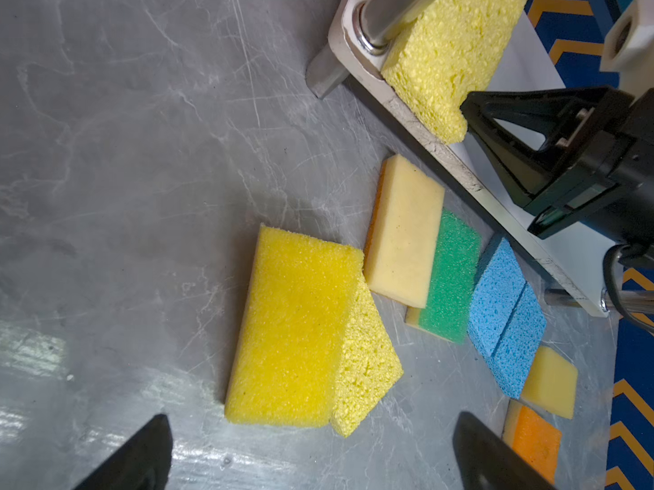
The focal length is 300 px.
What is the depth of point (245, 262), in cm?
21.3
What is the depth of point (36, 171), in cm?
15.5
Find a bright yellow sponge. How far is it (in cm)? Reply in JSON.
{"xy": [446, 52], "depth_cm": 19.6}
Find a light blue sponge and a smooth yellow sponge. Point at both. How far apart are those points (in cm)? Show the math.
Light blue sponge: pixel (499, 283), depth ≈ 36.6 cm
Smooth yellow sponge: pixel (550, 384), depth ≈ 40.5 cm
Gap across the image ≈ 16.0 cm
Depth gap = 40.5 − 36.6 = 3.9 cm
Straight-line distance = √(gap across the image² + depth gap²) = √(16.0² + 3.9²) = 16.5 cm
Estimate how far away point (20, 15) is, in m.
0.15
